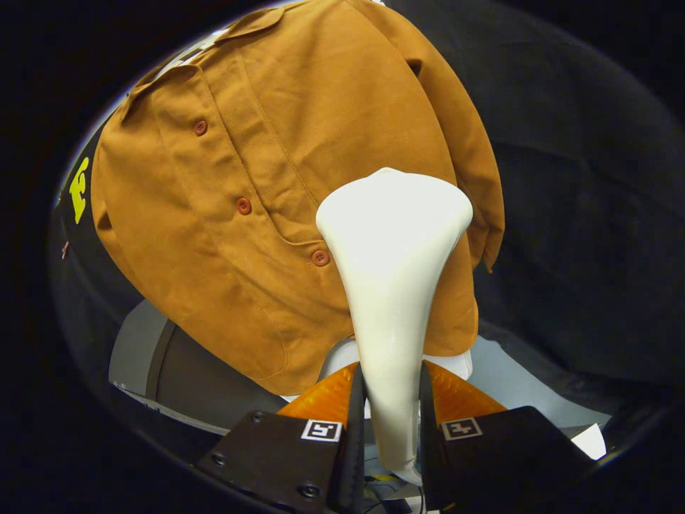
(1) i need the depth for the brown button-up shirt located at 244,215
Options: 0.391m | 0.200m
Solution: 0.200m
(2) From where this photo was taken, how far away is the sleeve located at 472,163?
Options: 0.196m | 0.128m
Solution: 0.196m
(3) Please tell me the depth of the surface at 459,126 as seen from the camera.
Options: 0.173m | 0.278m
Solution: 0.173m
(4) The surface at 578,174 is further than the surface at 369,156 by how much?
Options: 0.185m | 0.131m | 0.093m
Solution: 0.093m
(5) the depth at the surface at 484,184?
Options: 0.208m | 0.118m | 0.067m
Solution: 0.208m
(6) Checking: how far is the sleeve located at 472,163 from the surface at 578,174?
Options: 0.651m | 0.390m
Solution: 0.390m
